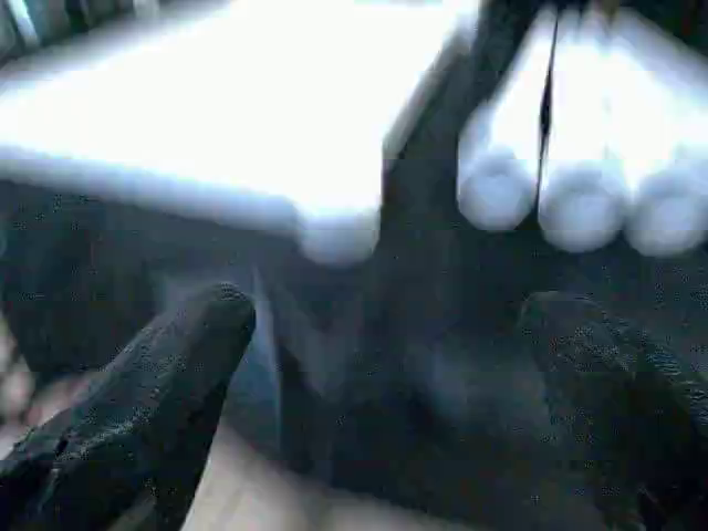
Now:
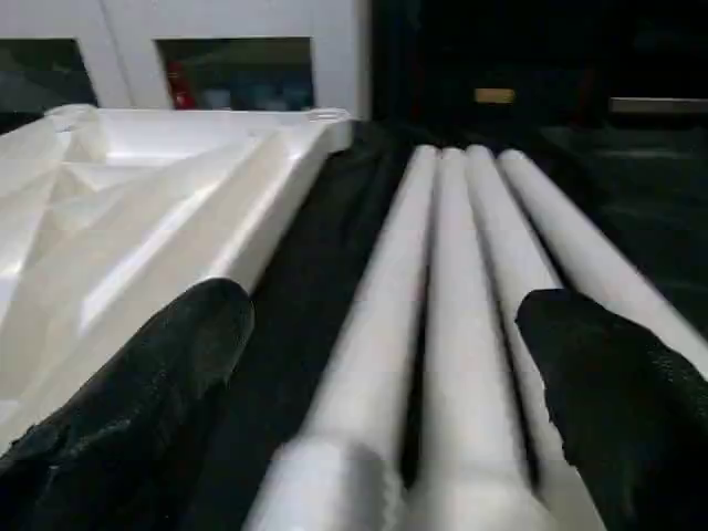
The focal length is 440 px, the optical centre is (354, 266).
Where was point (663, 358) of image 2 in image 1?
on the gripper
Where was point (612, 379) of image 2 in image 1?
on the gripper
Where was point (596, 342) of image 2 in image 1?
on the gripper
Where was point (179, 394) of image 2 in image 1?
on the gripper
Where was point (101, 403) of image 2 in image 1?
on the gripper
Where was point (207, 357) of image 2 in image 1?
on the gripper
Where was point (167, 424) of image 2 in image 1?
on the gripper
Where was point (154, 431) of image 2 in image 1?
on the gripper
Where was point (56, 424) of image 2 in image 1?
on the gripper
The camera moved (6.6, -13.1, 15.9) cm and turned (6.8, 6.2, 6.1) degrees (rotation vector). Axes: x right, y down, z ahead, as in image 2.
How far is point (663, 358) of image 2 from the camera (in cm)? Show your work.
Same point in image 1: it moves with the camera, so can't triangulate
Estimated depth: about 6.8 cm
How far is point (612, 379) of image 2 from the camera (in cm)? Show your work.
Same point in image 1: it moves with the camera, so can't triangulate
Estimated depth: about 6.9 cm
